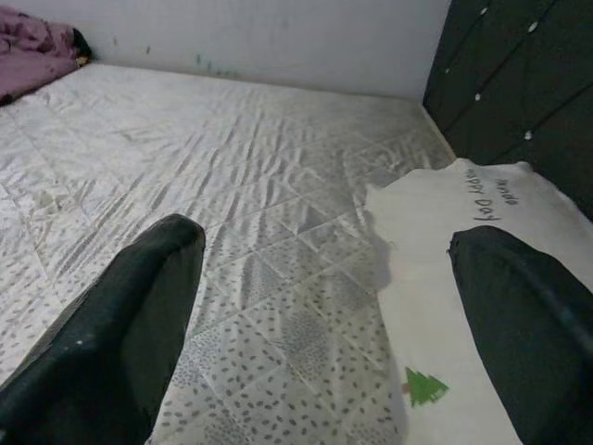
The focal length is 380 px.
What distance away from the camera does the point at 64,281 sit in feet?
1.872

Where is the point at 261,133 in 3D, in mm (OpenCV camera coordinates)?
(-105, -240, 1061)

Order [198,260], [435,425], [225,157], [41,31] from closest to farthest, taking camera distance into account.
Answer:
[198,260] → [435,425] → [225,157] → [41,31]

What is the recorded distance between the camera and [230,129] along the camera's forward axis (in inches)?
41.58

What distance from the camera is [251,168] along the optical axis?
90.0cm

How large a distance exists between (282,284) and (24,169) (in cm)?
63.0

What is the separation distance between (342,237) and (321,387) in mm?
311

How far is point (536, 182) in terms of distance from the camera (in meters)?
0.629

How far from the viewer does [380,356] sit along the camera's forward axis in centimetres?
53.1

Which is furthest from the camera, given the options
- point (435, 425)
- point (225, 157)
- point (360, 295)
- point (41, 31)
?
point (41, 31)

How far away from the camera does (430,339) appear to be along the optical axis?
431 millimetres

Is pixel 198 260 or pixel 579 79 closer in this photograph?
pixel 198 260

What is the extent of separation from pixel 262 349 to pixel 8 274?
0.408 meters

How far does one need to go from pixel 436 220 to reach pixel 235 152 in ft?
1.827

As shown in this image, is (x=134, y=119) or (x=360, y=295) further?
(x=134, y=119)

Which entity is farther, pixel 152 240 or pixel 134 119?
pixel 134 119

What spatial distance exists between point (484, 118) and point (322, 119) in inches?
18.33

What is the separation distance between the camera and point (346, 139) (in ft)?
3.545

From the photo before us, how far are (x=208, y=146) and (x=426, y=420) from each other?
0.791 meters

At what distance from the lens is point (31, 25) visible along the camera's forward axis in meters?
1.297

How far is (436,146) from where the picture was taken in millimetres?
1103

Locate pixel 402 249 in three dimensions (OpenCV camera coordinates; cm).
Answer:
(15.4, 4.7, 55.9)

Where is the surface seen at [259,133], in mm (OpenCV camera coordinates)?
(-110, -236, 1055)
